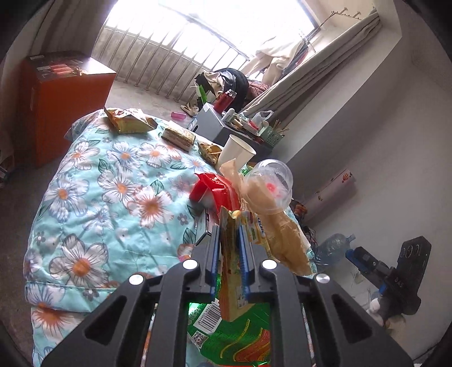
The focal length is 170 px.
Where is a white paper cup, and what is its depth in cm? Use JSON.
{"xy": [236, 148], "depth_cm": 36.6}
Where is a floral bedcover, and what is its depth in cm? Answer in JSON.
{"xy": [115, 214], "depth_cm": 18.0}
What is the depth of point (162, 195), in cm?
24.6
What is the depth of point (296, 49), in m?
1.338
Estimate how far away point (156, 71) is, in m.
1.587
